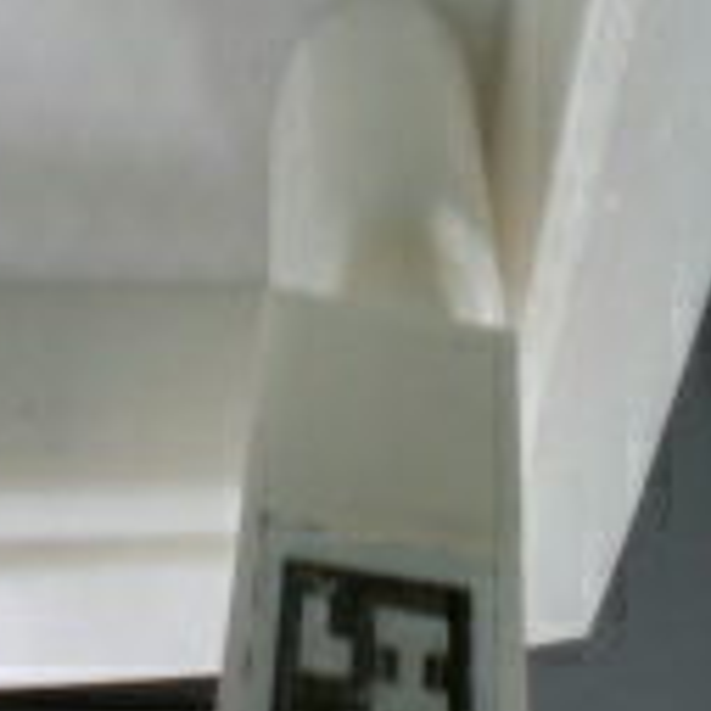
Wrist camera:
[request] How much distance separates the camera from point [243, 25]?
[reply] ~13.2 centimeters.
[request] Find the depth of point [47, 209].
[reply] ~14.3 centimeters.
[request] Does point [585, 344] lie farther from the camera than point [310, 422]? Answer yes or no.
[reply] Yes.
[request] I need the actual distance from point [310, 422] to point [310, 92], not the on-screen one.
[reply] ~3.9 centimeters.
[request] What's the distance from my viewpoint to point [310, 92]?
[reply] ~12.9 centimeters.
[request] Does point [646, 433] lie beyond 6 centimeters of the camera? Answer yes or no.
[reply] Yes.
[request] distance camera point [517, 97]
[reply] ~13.0 centimeters.
